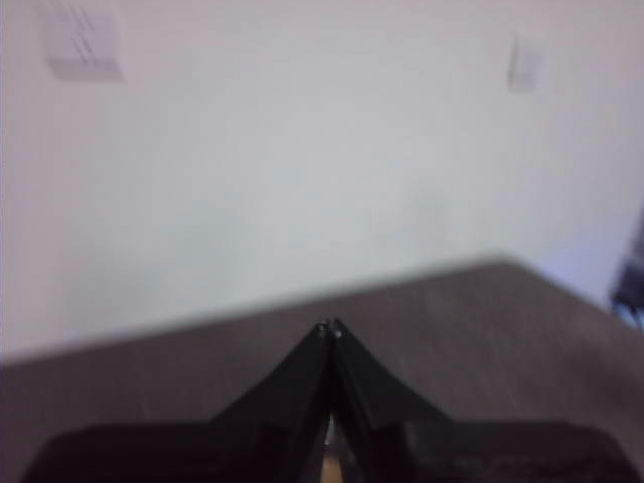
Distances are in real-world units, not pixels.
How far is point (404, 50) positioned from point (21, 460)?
85.4 centimetres

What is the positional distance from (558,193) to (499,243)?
202mm

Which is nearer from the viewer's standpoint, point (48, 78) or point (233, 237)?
point (48, 78)

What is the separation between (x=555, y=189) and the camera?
1.165 m

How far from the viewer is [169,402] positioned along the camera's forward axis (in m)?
0.697

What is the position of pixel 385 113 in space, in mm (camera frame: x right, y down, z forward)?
(120, -241, 867)

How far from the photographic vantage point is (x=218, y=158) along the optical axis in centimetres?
76.7

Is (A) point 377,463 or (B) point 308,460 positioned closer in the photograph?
(A) point 377,463

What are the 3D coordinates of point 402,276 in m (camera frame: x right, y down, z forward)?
(0.191, 0.084, 1.087)

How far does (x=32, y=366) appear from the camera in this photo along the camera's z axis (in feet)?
2.457

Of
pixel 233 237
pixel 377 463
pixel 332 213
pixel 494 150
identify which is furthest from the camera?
pixel 494 150

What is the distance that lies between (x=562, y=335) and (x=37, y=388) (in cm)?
93.3

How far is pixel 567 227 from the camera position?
1.252 m

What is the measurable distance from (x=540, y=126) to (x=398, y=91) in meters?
0.404

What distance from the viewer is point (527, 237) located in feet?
3.928

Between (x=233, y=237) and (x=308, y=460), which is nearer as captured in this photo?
(x=308, y=460)

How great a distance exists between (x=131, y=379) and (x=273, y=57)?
21.97 inches

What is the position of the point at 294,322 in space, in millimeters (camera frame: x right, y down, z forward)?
(-54, 159, 900)

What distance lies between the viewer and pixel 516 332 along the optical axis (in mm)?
912

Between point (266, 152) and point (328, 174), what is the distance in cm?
13.4

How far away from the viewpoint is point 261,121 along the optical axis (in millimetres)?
770

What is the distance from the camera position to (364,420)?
3.14 inches

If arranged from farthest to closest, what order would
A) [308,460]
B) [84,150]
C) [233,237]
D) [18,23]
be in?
[233,237] > [84,150] > [18,23] > [308,460]
